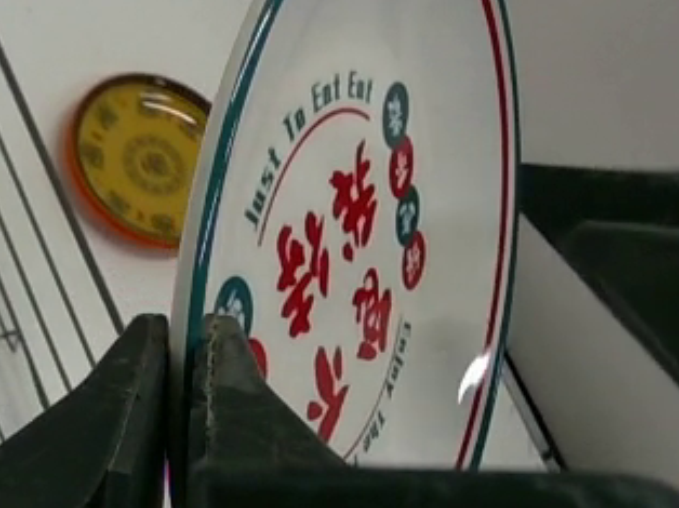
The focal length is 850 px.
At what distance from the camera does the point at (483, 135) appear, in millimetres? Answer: 261 millimetres
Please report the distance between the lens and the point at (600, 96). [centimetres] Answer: 75.7 centimetres
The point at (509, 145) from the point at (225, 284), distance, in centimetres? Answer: 14.5 centimetres
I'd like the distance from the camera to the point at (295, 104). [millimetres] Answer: 172 millimetres
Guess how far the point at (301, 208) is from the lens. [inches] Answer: 7.2 inches
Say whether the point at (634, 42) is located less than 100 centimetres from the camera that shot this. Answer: yes
